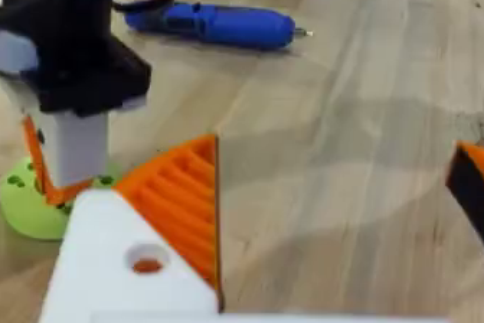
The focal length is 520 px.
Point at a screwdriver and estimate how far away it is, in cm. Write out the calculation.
Location: (248, 28)
Endpoints: (125, 17), (310, 33)
Apparent span = sqrt((310 - 125)^2 + (33 - 17)^2) = 186 px
Physical span ≈ 23.0 cm
Depth = focal length * physical span / apparent span = 520 * 23.0 / 186 = 64.3 cm
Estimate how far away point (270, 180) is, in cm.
43.2
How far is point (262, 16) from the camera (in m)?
0.599
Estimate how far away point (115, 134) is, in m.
0.478
